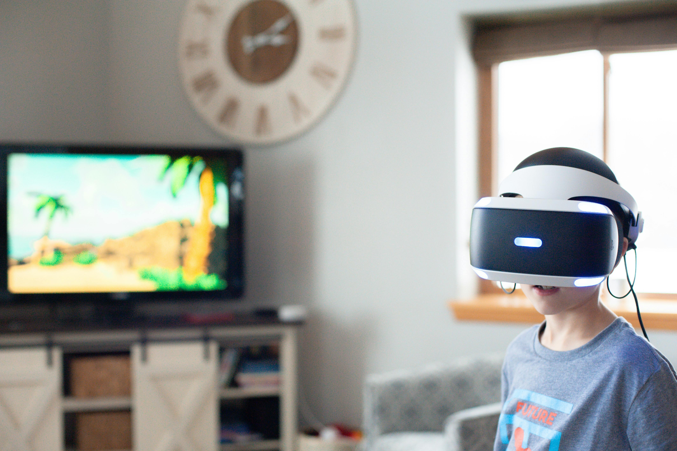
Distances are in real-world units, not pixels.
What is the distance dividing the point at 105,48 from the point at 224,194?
3.74 feet

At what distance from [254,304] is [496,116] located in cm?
153

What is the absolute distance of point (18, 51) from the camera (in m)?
2.72

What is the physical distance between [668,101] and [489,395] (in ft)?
4.91

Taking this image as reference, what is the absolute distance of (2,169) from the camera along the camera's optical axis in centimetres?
246

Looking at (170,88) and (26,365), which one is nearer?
(26,365)

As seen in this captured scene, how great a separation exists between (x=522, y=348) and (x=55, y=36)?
2809 millimetres

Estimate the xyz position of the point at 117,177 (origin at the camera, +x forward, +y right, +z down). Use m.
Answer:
(2.53, -0.98, -0.21)

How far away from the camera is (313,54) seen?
2799mm

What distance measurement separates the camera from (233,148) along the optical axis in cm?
262

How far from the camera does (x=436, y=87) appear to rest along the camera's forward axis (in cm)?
262

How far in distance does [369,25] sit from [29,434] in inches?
90.0

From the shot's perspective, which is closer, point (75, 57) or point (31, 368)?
point (31, 368)

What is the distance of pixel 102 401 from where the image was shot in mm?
2363

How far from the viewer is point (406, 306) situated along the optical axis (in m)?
2.68

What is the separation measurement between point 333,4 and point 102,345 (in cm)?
186

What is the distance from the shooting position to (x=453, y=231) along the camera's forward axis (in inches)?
102

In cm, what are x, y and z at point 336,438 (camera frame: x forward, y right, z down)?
(245, -1, 91)

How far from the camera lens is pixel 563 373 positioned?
31.1 inches

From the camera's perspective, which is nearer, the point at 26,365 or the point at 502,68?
the point at 26,365

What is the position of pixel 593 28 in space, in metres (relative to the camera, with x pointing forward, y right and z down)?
(2.53, 1.13, -0.87)
